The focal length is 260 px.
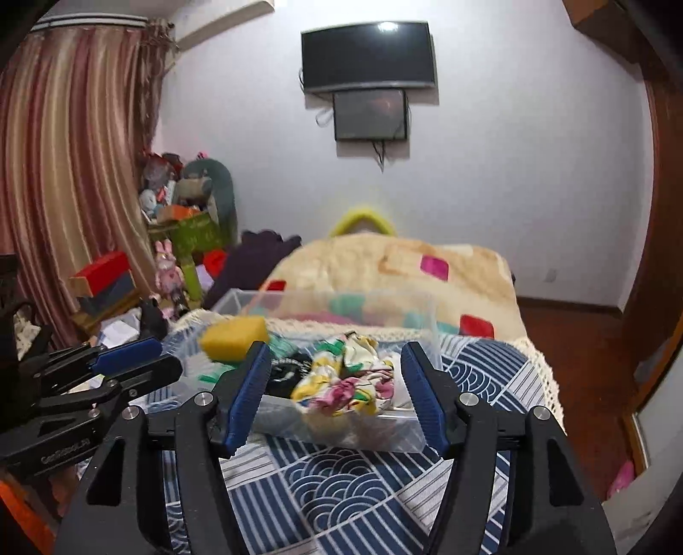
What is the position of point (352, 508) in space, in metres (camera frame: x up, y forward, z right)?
(-0.178, 0.152, 0.015)

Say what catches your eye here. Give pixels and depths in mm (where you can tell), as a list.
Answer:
- floral cloth (345, 382): 166 mm
- yellow sponge (234, 337): 226 mm
- clear plastic bin (383, 431)

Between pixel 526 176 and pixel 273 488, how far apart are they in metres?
1.675

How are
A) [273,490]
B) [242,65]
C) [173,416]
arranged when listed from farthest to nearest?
[242,65], [273,490], [173,416]

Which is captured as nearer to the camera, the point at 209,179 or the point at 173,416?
the point at 173,416

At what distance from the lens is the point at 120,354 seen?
0.133 m

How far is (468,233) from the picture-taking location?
1.387 meters

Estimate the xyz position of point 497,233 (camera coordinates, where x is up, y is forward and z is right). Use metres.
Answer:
(0.296, 1.327, 0.968)

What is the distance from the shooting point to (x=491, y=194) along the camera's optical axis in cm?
123.8

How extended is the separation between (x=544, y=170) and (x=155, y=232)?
243.3 centimetres

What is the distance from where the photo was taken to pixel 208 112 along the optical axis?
1434 millimetres

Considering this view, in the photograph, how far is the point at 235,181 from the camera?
1.637 meters

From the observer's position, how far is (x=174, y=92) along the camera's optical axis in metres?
1.391

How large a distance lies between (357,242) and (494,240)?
1.042 metres

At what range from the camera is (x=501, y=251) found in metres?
1.366

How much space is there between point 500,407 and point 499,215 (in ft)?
4.729

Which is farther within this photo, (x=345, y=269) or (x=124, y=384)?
(x=345, y=269)

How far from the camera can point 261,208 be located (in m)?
1.685
